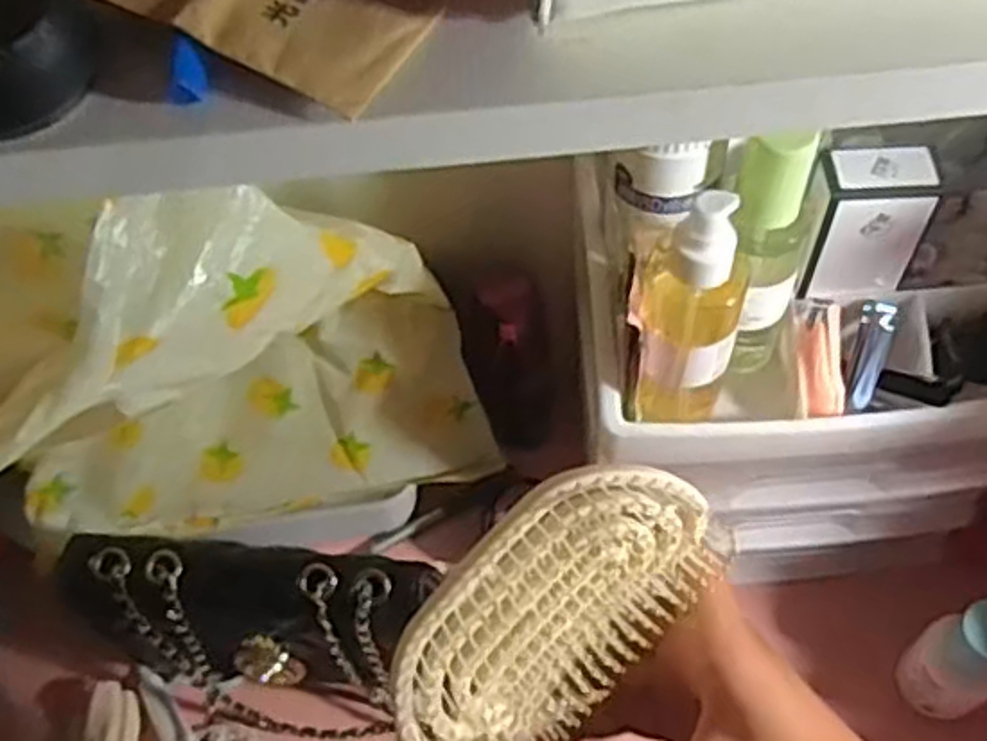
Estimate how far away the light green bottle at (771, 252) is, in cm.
46.9
